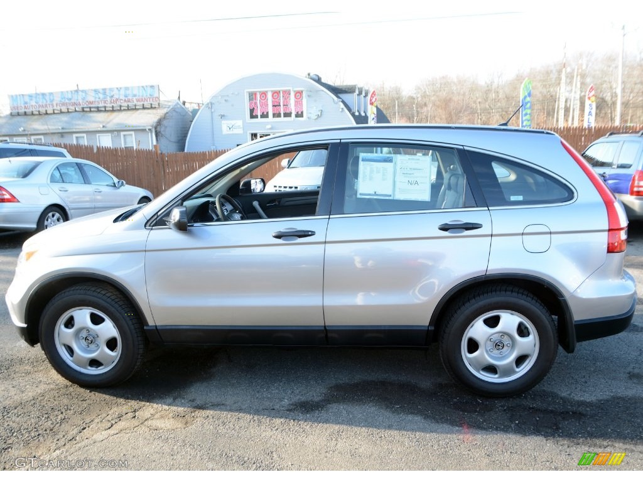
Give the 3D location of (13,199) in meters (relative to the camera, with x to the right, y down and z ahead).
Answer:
(-5.19, -0.69, 8.28)

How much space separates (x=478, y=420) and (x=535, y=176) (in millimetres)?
1607

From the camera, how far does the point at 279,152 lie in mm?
3475

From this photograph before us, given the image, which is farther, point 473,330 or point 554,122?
point 554,122

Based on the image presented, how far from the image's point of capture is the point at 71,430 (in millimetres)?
3018

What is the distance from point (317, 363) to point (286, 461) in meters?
1.25

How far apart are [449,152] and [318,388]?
1.88m

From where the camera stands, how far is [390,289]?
126 inches

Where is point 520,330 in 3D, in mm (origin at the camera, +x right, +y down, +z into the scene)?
(1301, 586, 3213)

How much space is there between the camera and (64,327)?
3.48 meters

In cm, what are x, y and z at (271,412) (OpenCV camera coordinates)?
(-32, 112, 320)

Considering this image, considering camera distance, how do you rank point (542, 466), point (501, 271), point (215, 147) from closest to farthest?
point (542, 466), point (501, 271), point (215, 147)

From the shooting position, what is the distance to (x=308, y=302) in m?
3.26

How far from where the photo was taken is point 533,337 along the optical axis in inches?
125

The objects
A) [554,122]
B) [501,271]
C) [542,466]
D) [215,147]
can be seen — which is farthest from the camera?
[554,122]

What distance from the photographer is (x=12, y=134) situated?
35.2 meters

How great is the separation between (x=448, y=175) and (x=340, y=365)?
1682mm

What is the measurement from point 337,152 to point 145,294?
164cm

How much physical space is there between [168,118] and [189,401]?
116 feet

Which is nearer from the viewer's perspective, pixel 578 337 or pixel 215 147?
pixel 578 337

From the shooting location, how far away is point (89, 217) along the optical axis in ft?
13.1

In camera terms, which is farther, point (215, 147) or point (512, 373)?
point (215, 147)

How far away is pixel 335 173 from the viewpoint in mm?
3363
